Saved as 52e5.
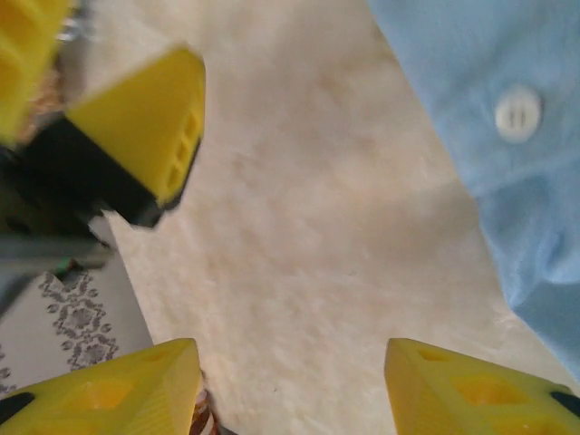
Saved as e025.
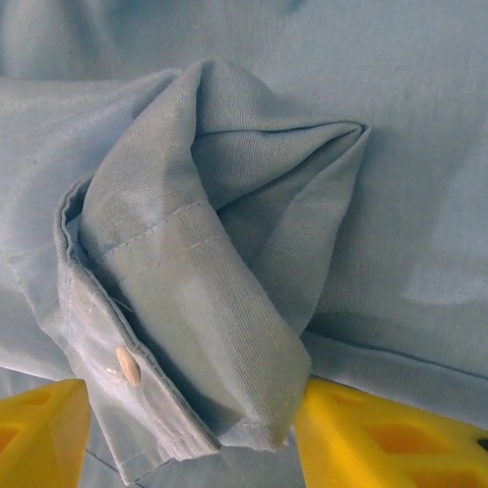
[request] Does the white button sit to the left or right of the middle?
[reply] left
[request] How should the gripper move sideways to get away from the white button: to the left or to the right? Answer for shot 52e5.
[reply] left
